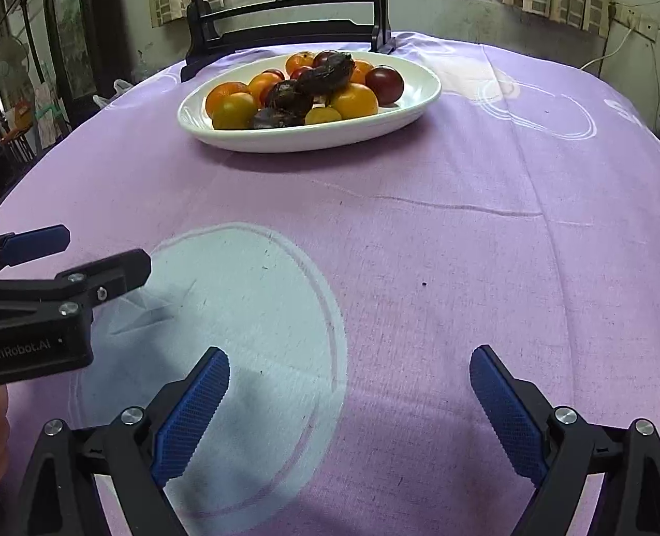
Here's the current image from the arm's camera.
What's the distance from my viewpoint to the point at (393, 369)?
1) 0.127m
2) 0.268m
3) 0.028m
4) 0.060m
1
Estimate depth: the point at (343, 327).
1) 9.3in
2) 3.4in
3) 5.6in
3
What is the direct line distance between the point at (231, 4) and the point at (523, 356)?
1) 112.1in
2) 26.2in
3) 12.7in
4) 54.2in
4
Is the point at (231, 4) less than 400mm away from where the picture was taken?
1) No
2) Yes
1
